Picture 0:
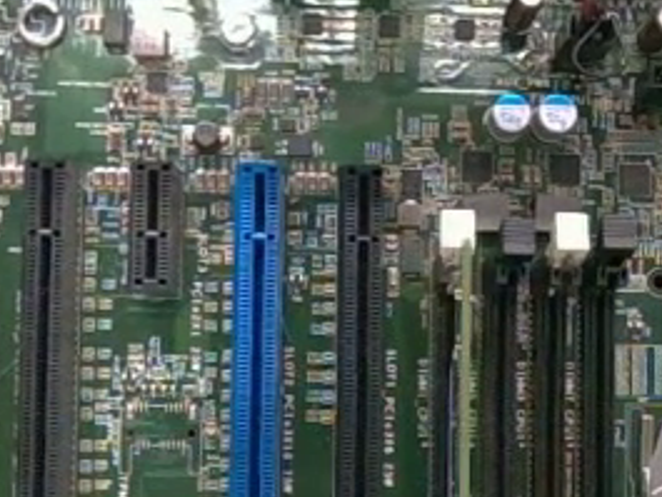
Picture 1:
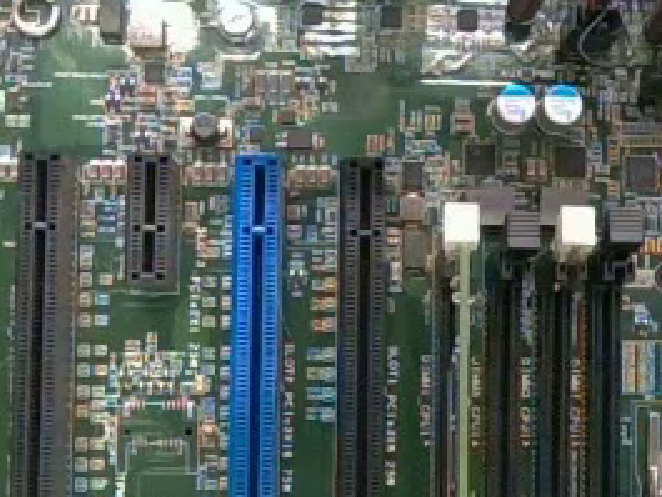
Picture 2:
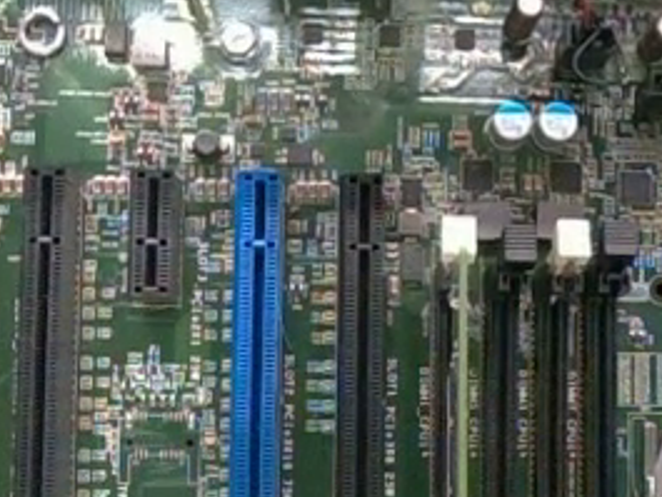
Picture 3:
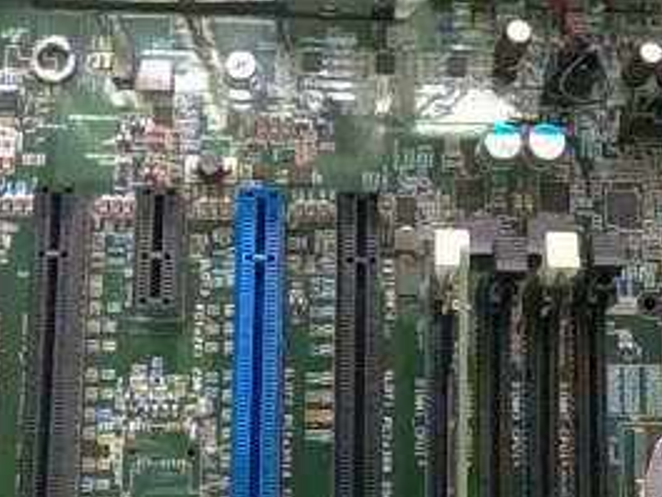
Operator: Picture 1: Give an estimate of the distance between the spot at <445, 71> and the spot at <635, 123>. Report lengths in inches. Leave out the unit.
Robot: 1.6
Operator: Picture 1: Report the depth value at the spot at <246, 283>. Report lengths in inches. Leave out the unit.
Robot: 7.7
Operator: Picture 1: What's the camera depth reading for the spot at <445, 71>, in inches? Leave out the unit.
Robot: 8.2
